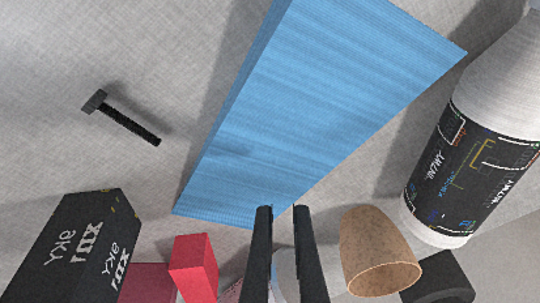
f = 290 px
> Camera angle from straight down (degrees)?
approximately 43°
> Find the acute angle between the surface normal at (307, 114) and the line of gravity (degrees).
approximately 11°
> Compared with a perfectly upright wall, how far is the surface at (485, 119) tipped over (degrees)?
approximately 32°
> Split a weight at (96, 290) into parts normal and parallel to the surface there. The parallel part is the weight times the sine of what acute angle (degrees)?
approximately 90°
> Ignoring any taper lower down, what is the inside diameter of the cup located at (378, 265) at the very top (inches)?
approximately 2.1 inches
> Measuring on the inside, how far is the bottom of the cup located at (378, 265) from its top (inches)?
approximately 2.1 inches
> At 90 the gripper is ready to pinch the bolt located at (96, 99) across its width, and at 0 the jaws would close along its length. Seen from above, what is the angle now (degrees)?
approximately 53°
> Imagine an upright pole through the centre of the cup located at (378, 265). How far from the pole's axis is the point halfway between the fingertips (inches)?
approximately 5.3 inches
